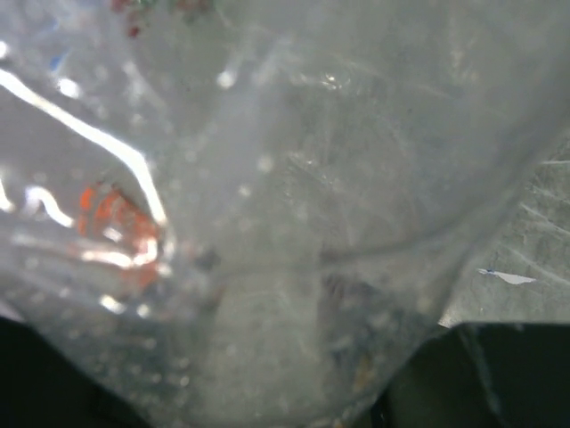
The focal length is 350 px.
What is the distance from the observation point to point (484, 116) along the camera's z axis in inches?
10.27

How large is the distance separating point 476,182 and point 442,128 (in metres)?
0.050

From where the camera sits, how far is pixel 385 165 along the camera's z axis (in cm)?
28.4

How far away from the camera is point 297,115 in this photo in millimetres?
312

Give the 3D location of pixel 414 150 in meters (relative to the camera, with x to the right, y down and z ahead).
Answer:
(0.105, -0.053, 0.280)

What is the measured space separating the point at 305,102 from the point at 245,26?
116 millimetres

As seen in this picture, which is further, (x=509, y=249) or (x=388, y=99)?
(x=388, y=99)

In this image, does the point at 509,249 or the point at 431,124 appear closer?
the point at 509,249

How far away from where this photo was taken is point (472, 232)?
25.6cm

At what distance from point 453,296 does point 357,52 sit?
0.222m

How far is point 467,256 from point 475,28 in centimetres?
17.3

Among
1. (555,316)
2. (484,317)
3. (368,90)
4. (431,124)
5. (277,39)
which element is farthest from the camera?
(277,39)

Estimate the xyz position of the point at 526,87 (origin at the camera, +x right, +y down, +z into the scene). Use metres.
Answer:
(0.174, -0.092, 0.247)

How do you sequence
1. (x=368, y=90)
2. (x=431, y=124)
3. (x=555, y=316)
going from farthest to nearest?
(x=368, y=90) → (x=431, y=124) → (x=555, y=316)

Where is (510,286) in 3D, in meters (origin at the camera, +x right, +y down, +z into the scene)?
(0.158, 0.049, 0.240)

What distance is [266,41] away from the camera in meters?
0.338

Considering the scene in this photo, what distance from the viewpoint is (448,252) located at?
0.261 m

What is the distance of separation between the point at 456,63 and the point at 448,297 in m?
0.180

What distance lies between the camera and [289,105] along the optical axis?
1.031 ft

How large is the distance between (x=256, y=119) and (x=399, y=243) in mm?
164

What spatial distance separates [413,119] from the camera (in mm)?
282

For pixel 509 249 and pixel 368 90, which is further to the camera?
pixel 368 90

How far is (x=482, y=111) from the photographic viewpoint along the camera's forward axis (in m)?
0.262
